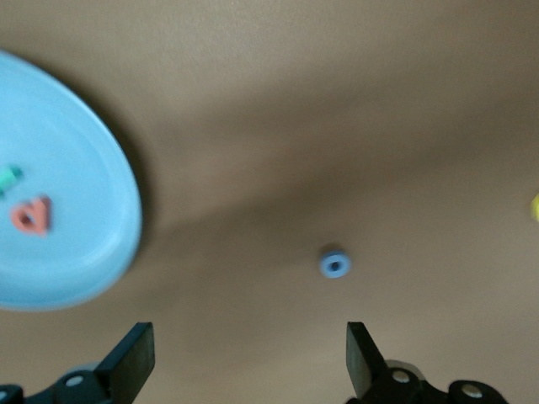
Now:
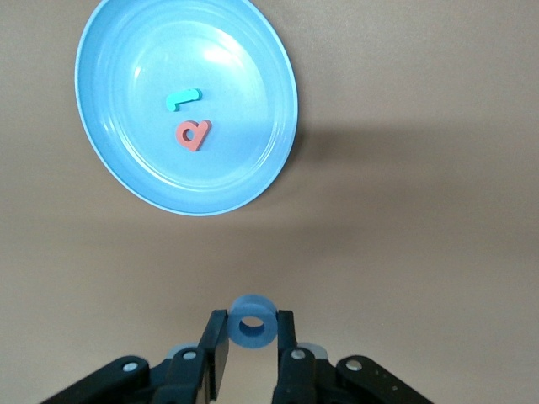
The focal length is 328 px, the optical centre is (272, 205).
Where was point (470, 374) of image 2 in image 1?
[434, 335]
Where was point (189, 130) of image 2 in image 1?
[27, 215]
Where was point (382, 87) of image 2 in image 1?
[213, 92]
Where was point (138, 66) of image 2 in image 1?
out of view
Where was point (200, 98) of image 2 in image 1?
[20, 177]
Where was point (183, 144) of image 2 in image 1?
[28, 231]
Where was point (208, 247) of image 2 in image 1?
[118, 321]
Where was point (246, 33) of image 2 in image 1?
[30, 88]
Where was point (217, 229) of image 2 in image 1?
[118, 299]
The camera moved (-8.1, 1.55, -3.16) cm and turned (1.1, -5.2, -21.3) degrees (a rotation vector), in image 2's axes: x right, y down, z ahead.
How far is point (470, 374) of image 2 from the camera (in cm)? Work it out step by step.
Match in image 1: (434, 335)
Lens distortion: small
Without the rotation = (434, 335) rotated by (-1.1, 5.2, 21.3) degrees = (410, 407)
Shift in x = 410 - 470 = -60 px
Pixels from centre = 410 - 272 = 138 px
Depth = (focal length * move right - pixels from centre * move ahead) / shift = (328 * (-8.1) - 138 * (-3.16)) / (-60) = (-2656.8 - (-436.08)) / (-60) = -2220.72 / (-60) = 37.0 cm
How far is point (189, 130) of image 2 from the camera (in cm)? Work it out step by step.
Match in image 1: (27, 215)
Lens distortion: small
Without the rotation = (27, 215) rotated by (-1.1, 5.2, 21.3) degrees = (81, 141)
Shift in x = 81 - 189 = -108 px
Pixels from centre = 81 - 272 = -191 px
Depth = (focal length * move right - pixels from centre * move ahead) / shift = (328 * (-8.1) - (-191) * (-3.16)) / (-108) = (-2656.8 - 603.56) / (-108) = -3260.36 / (-108) = 30.2 cm
